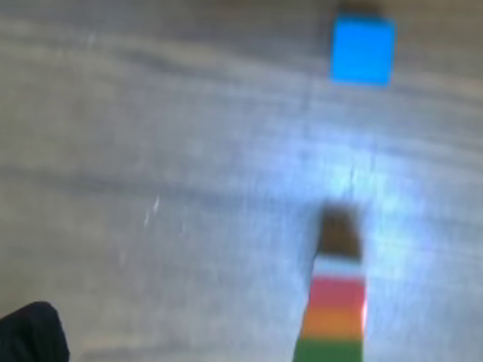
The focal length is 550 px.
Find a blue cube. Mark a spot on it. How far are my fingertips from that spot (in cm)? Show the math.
Where the fingertips would meet: at (323, 333), depth: about 9.9 cm
Blue cube: at (359, 49), depth: about 24.3 cm
Forward = object depth - fingertip depth = 24.3 - 9.9 = 14.4 cm
Right of the fingertips: about 1.7 cm
Down from the fingertips: about -8.2 cm
Distance = sqrt(forward^2 + right^2 + down^2) = sqrt(14.4^2 + 1.7^2 + (-8.2)^2) = 16.7 cm
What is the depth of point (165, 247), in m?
0.30
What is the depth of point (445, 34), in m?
0.27
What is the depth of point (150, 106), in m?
0.28
